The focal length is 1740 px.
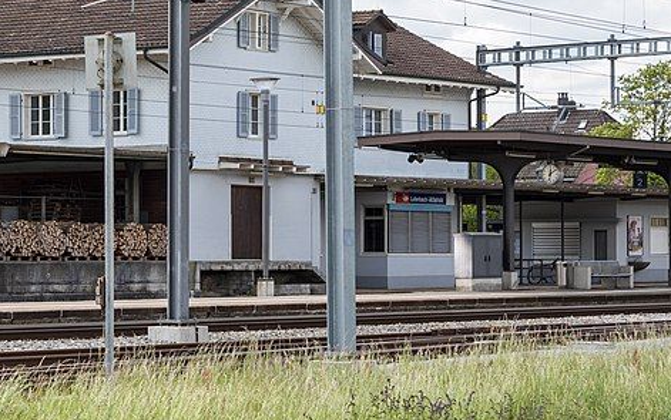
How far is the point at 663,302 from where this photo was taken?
44.8 meters

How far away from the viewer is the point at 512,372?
1603cm

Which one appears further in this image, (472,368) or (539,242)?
(539,242)

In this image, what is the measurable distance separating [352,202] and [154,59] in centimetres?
3421

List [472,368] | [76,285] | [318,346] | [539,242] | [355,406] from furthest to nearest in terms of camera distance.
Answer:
[539,242] → [76,285] → [318,346] → [472,368] → [355,406]

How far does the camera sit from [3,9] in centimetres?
5745

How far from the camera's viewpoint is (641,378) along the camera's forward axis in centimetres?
1626

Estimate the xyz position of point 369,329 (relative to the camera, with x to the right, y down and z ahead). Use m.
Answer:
(0.61, 2.13, 31.05)

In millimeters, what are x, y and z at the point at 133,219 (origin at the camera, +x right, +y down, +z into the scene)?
(-5474, 271, 46974)

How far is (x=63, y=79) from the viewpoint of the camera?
5252 centimetres

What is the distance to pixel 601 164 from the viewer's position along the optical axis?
186ft

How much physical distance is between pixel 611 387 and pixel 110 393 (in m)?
4.79

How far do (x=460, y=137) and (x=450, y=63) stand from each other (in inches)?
673

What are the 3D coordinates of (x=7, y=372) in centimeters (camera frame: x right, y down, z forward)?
(-332, 165, 1756)

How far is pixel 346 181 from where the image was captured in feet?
54.2

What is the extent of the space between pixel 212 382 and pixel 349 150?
3.17 metres

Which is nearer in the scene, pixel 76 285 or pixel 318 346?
pixel 318 346

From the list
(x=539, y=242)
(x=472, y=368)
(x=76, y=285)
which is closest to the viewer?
(x=472, y=368)

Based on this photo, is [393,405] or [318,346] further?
[318,346]

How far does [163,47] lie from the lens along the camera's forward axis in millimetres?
49488

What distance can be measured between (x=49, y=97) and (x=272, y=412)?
4126cm

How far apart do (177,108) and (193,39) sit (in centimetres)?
2343

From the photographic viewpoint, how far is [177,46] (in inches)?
1062
